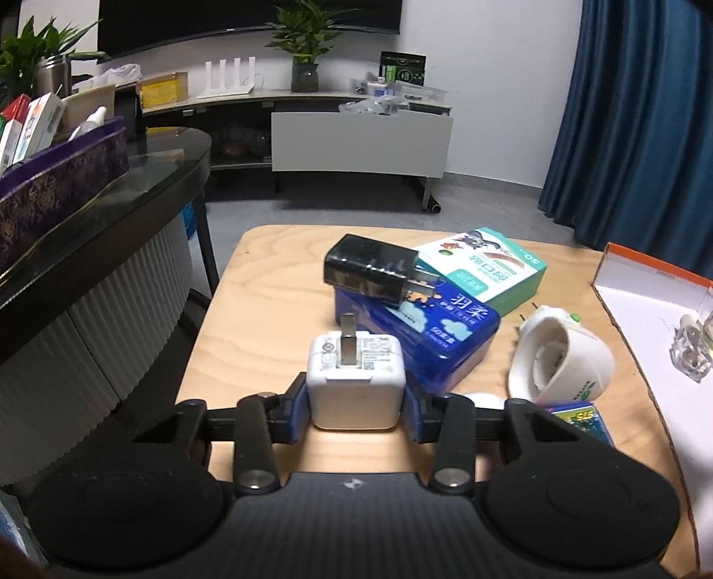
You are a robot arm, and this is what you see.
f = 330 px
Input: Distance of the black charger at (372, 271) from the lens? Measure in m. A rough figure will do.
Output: 0.18m.
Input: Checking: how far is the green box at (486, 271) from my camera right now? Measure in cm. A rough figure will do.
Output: 23cm.
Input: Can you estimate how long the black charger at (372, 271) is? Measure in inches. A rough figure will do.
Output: 3in.
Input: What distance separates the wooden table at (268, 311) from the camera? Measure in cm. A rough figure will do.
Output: 23cm.
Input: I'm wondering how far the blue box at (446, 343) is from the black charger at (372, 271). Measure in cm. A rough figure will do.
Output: 5cm.
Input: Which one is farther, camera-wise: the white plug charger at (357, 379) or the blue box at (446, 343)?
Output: The blue box.
